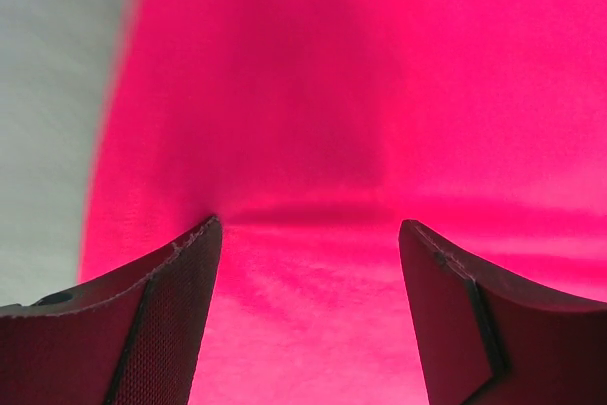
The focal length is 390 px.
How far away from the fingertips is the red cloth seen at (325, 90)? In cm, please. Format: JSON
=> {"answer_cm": 5.1}
